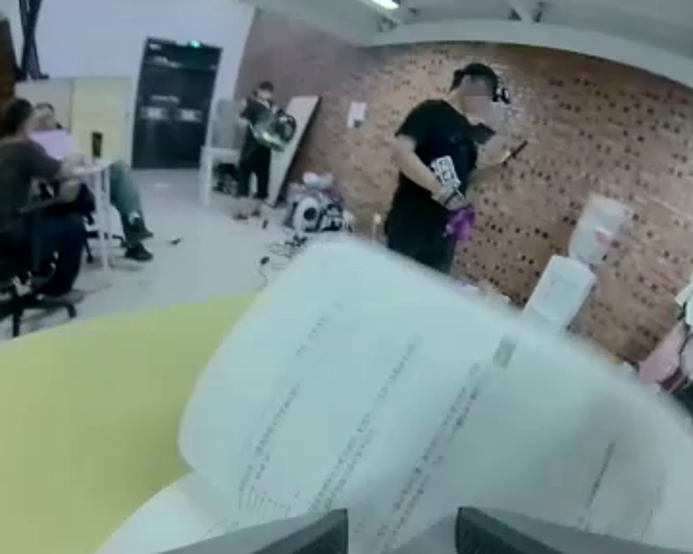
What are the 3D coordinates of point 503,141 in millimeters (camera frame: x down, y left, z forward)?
(-1201, -1230, 2240)

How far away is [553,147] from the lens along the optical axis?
1909 millimetres

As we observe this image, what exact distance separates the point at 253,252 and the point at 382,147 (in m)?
1.879

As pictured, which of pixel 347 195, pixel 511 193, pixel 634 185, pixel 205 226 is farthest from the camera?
pixel 347 195

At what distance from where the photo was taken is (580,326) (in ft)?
5.711

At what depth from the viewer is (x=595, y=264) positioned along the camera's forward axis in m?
1.563

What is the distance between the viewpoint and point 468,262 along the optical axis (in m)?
2.512

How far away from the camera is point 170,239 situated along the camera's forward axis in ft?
8.469

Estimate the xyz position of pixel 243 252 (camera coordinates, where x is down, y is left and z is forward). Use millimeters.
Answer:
(-227, 887, 2595)

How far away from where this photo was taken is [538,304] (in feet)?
5.708

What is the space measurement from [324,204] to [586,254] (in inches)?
109.12

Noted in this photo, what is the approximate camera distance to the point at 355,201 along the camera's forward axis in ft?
12.314

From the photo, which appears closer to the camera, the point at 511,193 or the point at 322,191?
the point at 511,193

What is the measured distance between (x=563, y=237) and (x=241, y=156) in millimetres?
3560

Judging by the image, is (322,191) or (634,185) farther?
(322,191)

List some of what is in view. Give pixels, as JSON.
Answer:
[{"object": "leaf", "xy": [432, 389]}]

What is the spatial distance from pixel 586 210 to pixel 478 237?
0.960 metres

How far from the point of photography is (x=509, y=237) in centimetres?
221.7
